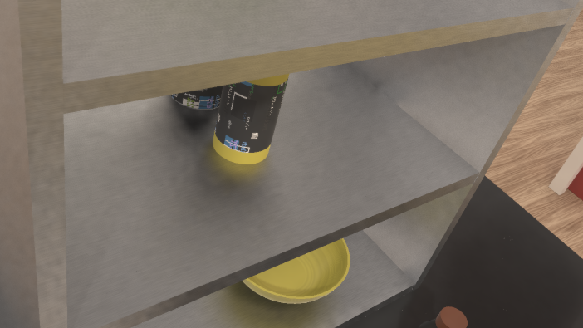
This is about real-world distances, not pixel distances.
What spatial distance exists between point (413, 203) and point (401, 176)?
34mm

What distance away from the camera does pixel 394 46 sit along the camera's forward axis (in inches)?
15.92

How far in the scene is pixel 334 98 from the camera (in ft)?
2.344

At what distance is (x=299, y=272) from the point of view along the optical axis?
0.749 meters

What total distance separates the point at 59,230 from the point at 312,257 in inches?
18.98

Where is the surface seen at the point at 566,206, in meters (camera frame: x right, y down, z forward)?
(1.057, 0.162, 2.208)

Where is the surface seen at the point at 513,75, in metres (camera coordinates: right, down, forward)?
(0.231, -0.092, 0.603)

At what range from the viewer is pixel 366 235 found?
84.0 centimetres

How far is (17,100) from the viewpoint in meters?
0.269

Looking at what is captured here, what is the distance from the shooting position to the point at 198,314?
0.670 m

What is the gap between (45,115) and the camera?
0.269 metres

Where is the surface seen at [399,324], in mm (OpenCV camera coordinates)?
(140, 209, 749)

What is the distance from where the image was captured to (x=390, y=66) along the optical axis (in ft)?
2.403

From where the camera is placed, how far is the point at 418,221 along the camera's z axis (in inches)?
29.78
